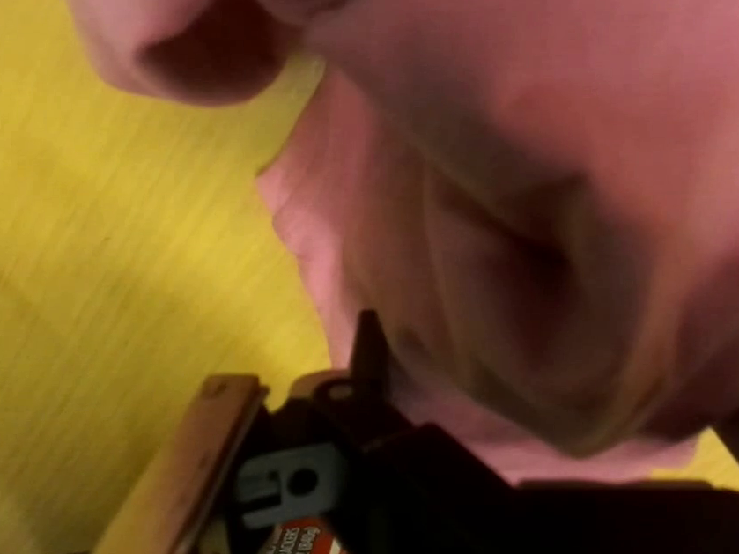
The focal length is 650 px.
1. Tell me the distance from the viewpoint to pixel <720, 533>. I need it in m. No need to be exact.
0.08
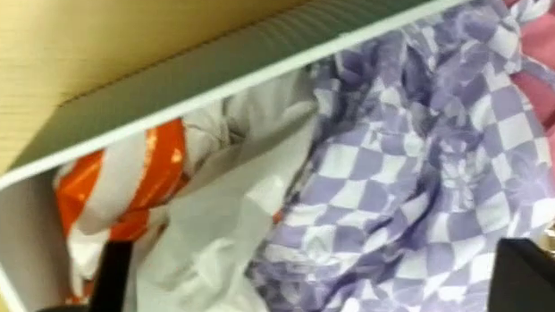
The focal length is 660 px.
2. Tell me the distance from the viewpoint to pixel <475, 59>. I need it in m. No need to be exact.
0.36
